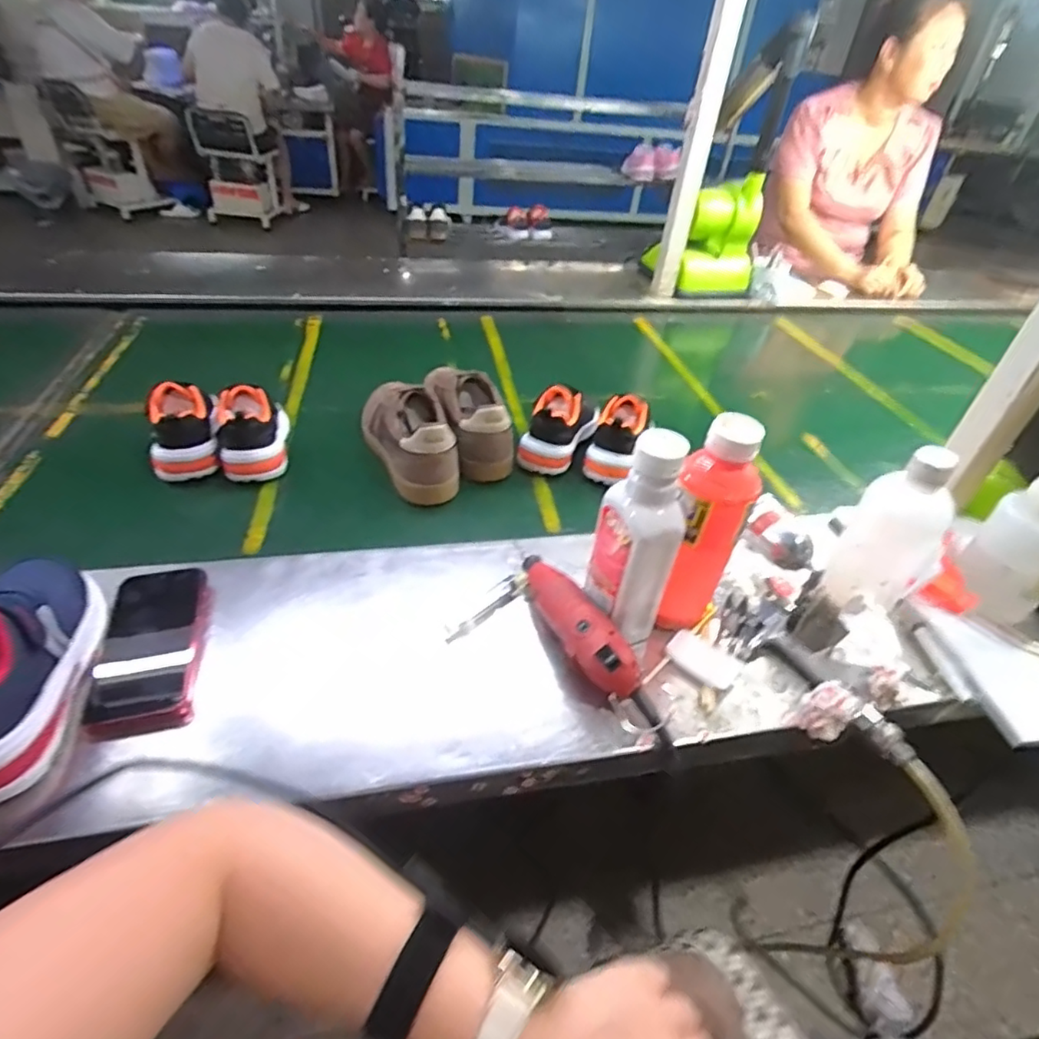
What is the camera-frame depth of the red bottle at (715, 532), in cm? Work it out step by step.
Edge pixels: (726, 412), (691, 629)
Actual size across the view ≈ 19.7 cm
Size in the image = √((726 - 691)² + (629 - 412)²) = 220 px
Focal length ≈ 590 px
Depth = focal length · actual size / size in the image = 590 · 19.7 / 220 = 52.8 cm
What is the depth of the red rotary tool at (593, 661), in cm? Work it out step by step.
Edge pixels: (526, 557), (672, 753)
Actual size across the view ≈ 22.0 cm
Size in the image = √((672 - 526)² + (753 - 557)²) = 244 px
Depth = focal length · actual size / size in the image = 590 · 22.0 / 244 = 53.2 cm
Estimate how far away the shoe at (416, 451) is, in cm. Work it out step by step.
Edge pixels: (379, 385), (452, 500)
Actual size across the view ≈ 18.2 cm
Size in the image = √((452 - 379)² + (500 - 385)²) = 136 px
Depth = focal length · actual size / size in the image = 590 · 18.2 / 136 = 79.0 cm
